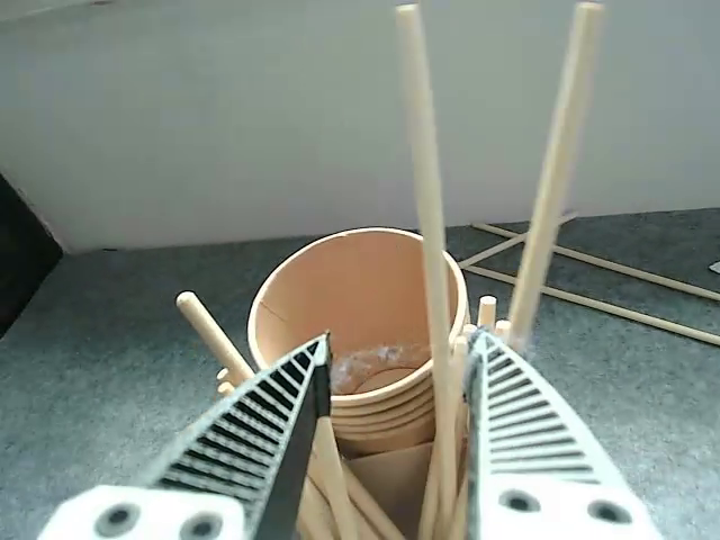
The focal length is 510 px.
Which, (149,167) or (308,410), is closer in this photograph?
(308,410)

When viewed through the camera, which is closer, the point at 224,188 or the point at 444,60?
the point at 444,60

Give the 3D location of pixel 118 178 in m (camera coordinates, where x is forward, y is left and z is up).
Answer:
(0.487, 0.230, 0.087)

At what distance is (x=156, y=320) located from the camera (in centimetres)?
46.2

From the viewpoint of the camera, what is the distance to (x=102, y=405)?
403mm

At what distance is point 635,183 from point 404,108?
196 millimetres

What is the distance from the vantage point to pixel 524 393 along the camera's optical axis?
10.3cm

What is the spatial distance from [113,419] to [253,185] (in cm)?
22.7

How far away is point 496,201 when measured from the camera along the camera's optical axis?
445mm

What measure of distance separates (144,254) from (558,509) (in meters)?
0.538

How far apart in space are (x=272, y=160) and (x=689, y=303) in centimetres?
34.1

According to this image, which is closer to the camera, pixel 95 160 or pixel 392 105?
pixel 392 105

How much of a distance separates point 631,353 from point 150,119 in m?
0.414

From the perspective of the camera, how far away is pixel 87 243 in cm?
56.0

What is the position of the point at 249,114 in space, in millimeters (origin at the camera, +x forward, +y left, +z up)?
(418, 91, 128)

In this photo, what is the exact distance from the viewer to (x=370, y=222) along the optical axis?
1.579ft

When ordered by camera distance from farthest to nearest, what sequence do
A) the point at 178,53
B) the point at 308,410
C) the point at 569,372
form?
the point at 178,53 > the point at 569,372 > the point at 308,410

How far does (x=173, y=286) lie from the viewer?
0.492 meters

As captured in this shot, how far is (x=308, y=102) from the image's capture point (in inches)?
15.90

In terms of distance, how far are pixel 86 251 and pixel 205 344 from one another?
0.791 feet

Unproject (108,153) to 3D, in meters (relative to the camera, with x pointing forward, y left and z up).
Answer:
(0.467, 0.230, 0.106)

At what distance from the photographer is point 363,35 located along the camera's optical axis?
361 millimetres

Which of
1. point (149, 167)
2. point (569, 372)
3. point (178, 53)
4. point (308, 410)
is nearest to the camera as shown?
point (308, 410)
